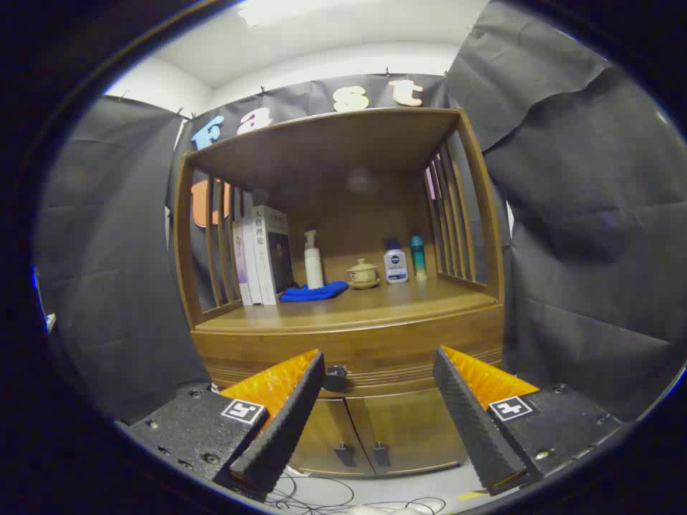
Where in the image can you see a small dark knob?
(335, 373)

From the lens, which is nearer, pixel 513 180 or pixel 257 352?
pixel 257 352

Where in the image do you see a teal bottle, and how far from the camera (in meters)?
(418, 256), 0.648 meters

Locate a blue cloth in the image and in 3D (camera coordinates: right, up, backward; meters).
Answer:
(314, 292), at (-0.071, -0.094, -0.552)

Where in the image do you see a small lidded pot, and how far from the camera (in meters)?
[363, 274], 0.609 meters

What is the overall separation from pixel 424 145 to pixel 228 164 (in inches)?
17.33

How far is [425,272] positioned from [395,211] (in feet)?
0.737

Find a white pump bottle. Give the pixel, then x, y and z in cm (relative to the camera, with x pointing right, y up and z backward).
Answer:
[313, 260], at (-8.5, -1.0, -65.0)

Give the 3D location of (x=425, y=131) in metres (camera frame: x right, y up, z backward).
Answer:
(0.150, 0.289, -0.380)

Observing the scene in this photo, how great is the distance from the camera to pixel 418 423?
0.984 ft

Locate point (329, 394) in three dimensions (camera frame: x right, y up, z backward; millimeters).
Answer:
(-31, -249, -315)

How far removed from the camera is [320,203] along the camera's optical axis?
0.691 metres

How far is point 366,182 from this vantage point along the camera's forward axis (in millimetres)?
677

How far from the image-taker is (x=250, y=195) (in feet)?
2.205

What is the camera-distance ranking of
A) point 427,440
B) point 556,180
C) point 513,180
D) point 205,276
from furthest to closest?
point 205,276, point 513,180, point 556,180, point 427,440

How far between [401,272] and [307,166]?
411 mm

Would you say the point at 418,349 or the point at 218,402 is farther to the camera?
the point at 418,349

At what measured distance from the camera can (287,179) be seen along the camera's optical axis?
618 millimetres

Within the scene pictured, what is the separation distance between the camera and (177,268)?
0.355 metres

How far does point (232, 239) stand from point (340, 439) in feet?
1.890

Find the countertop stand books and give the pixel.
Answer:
(263, 254)

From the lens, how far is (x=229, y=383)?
1.121 ft

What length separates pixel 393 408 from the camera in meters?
0.304
